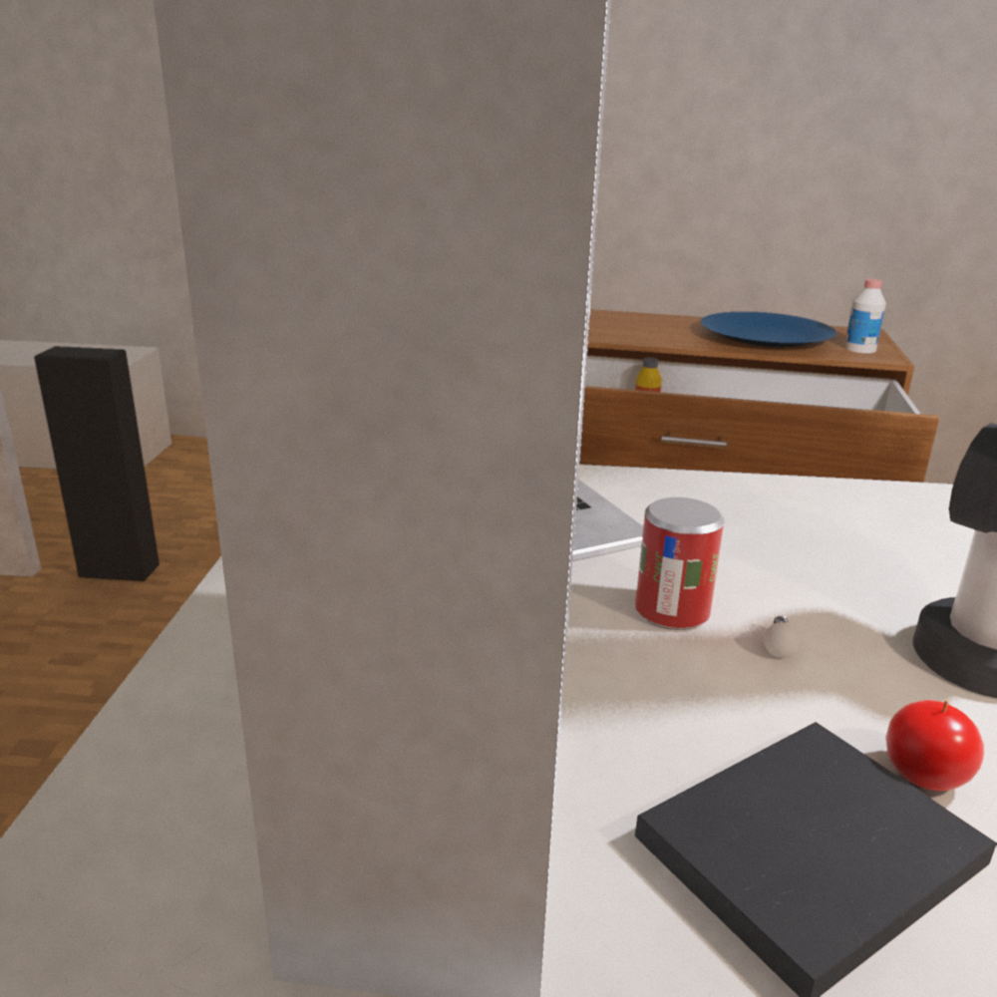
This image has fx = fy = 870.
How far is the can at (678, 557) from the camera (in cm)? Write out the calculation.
Physical size ≈ 12.6 cm
Edges: (668, 629), (687, 497)
Size in pixels = √((687 - 668)² + (629 - 497)²) = 133 px
Distance from the camera = focal length · physical size / size in pixels = 870 · 12.6 / 133 = 82.4 cm
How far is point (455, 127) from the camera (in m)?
0.297
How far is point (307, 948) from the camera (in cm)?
47.9
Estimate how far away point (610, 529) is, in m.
0.997
